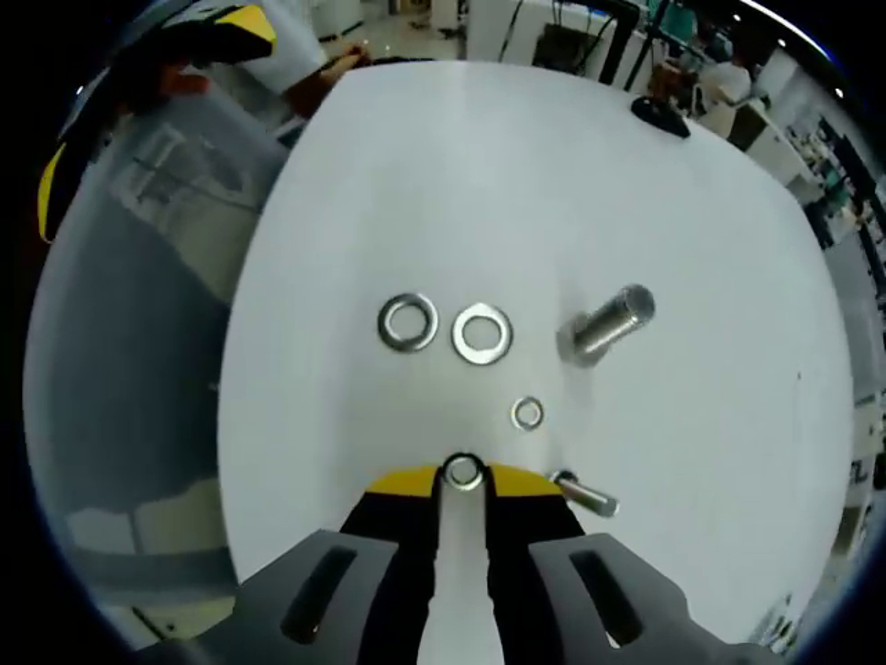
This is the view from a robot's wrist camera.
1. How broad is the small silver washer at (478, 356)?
Around 3.3 cm across.
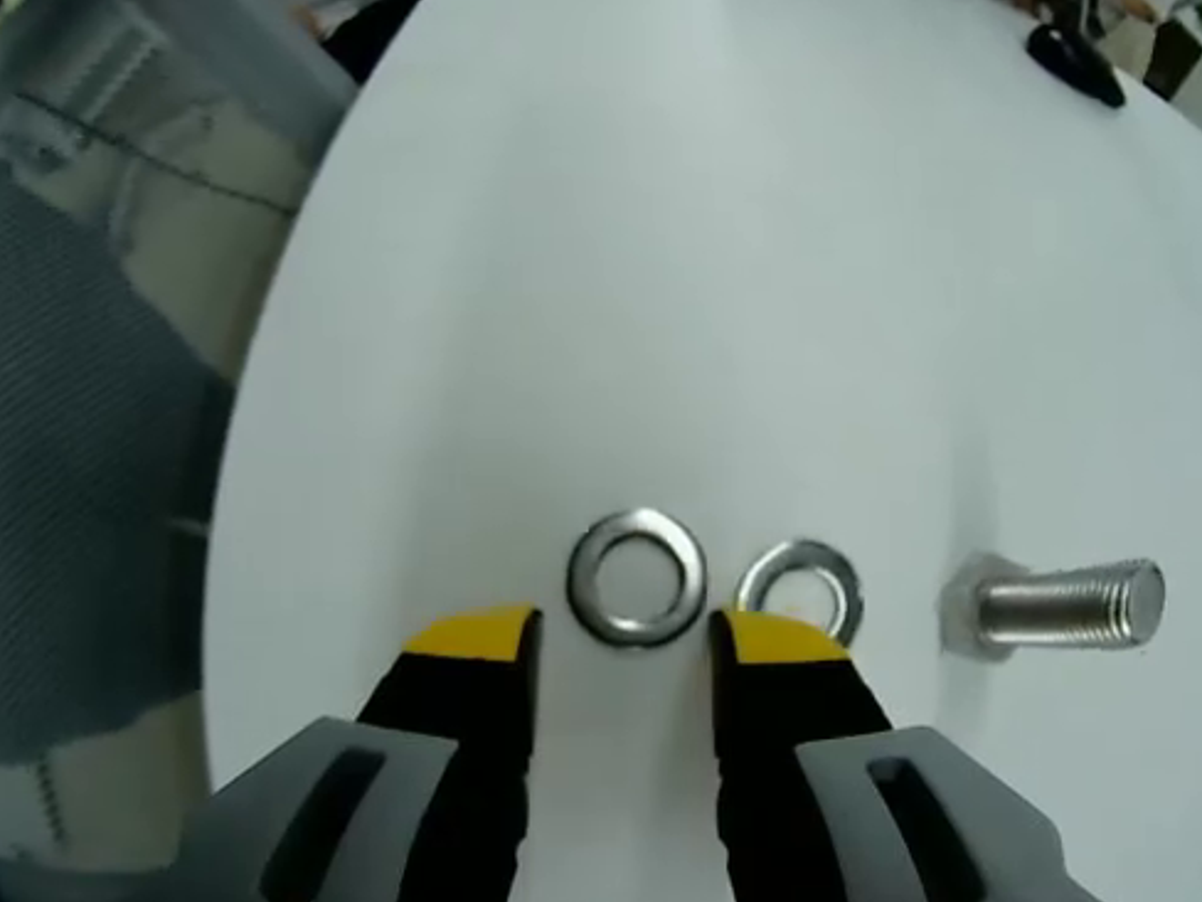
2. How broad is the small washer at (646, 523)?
Around 3.4 cm across.
